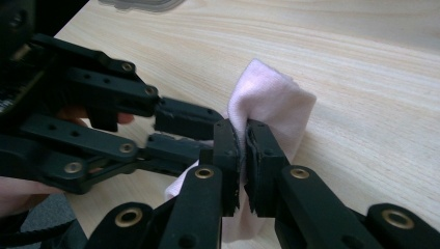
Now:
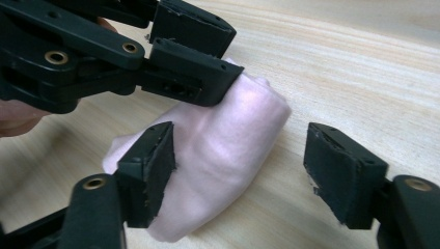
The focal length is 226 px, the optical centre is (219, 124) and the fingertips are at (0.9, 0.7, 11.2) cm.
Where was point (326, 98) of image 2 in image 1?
[344, 103]
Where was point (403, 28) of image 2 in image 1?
[424, 41]
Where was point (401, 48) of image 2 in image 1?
[420, 59]
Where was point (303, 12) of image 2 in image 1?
[328, 28]
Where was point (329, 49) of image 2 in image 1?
[350, 60]
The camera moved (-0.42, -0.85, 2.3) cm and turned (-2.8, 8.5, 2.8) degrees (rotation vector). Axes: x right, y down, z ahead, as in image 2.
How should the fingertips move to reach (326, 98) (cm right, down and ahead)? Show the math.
Same point in image 1: (344, 103)
Lens distortion: small
With the camera's turn undone = (344, 103) rotated by (2.8, -8.5, -2.8) degrees = (303, 89)
Disparity in x = 303 − 326 = -23 px
Pixels from centre = 303 − 219 = 84 px
Depth = (focal length × move right − pixels from centre × move ahead) / disparity = (226 × (-0.42) − 84 × 2.3) / (-23) = (-94.92 − 193.2) / (-23) = -288.12 / (-23) = 12.5 cm
Right of the camera = (x − centre x) × depth / focal length = (326 − 219) × 12.5 / 226 = 5.9 cm
Down from the camera = (y − centre y) × depth / focal length = (98 − 124) × 12.5 / 226 = -1.4 cm
From the fingertips = (right, down, depth) − fingertips = (5.9, -1.4, 12.5) − (0.9, 0.7, 11.2) = (5.0, -2.1, 1.3) cm
Would closing now pinch that exact spot? no
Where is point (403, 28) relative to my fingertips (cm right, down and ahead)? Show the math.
Same point in image 1: (424, 41)
Lens distortion: small
With the camera's turn undone = (424, 41) rotated by (2.8, -8.5, -2.8) degrees = (369, 30)
Disparity in x = 369 − 403 = -34 px
Pixels from centre = 369 − 219 = 150 px
Depth = (focal length × move right − pixels from centre × move ahead) / disparity = (226 × (-0.42) − 150 × 2.3) / (-34) = (-94.92 − 345) / (-34) = -439.92 / (-34) = 12.9 cm
Right of the camera = (x − centre x) × depth / focal length = (403 − 219) × 12.9 / 226 = 10.5 cm
Down from the camera = (y − centre y) × depth / focal length = (28 − 124) × 12.9 / 226 = -5.5 cm
From the fingertips = (right, down, depth) − fingertips = (10.5, -5.5, 12.9) − (0.9, 0.7, 11.2) = (9.6, -6.2, 1.7) cm
Would closing now pinch that exact spot? no
